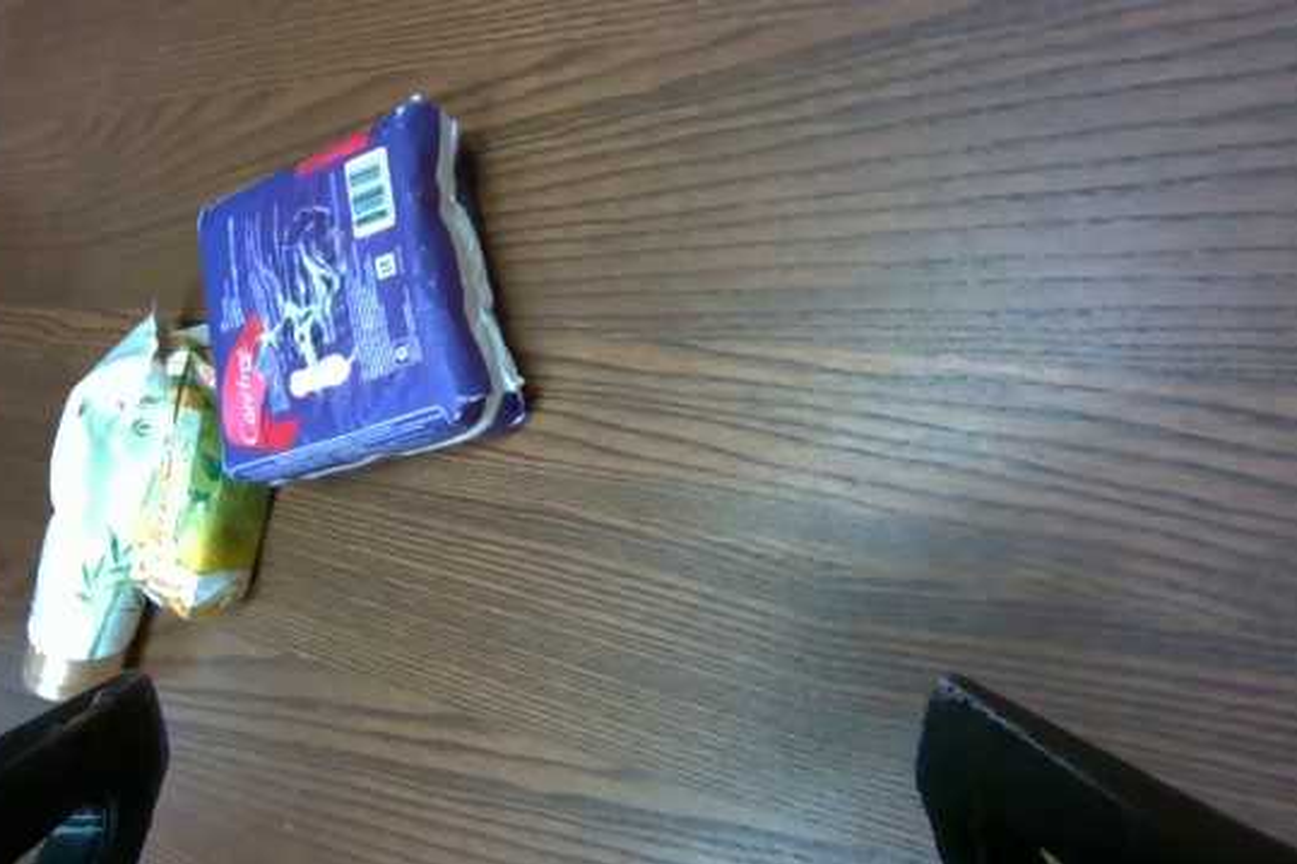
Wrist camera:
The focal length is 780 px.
Could you tell me how far apart the barcode at (369, 193) and the purple packet at (359, 350) really are? Measure in cm.
=> 6.0 cm
Does the purple packet at (359, 350) measure wider than 5.1 cm across?
=> yes
please estimate depth for the purple packet at (359, 350)
Measure in cm.
=> 29.4 cm
